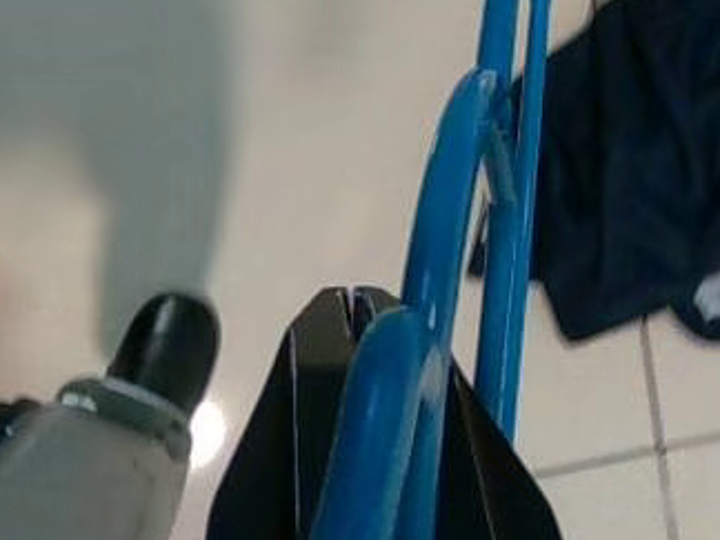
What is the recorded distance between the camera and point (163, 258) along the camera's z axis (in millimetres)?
666

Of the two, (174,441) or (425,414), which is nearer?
(425,414)

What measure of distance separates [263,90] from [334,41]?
0.211ft

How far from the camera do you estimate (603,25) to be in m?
0.65

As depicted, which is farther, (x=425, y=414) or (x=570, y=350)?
(x=570, y=350)

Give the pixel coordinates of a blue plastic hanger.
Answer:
(521, 7)

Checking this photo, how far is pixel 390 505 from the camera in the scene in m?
0.07

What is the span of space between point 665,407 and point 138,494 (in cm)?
52.9

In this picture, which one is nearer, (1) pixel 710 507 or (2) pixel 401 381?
(2) pixel 401 381

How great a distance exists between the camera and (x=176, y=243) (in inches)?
26.24

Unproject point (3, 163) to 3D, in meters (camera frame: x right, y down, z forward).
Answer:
(-0.269, -0.080, 0.644)

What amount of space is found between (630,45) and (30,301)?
0.48 metres

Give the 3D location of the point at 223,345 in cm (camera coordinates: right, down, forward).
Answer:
(-10.6, 5.6, 68.2)

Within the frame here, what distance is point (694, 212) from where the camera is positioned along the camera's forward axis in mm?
639

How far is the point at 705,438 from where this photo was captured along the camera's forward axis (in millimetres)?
735

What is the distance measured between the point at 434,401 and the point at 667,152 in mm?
589

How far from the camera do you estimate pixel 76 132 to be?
648 mm

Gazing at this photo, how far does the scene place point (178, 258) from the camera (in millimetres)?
667
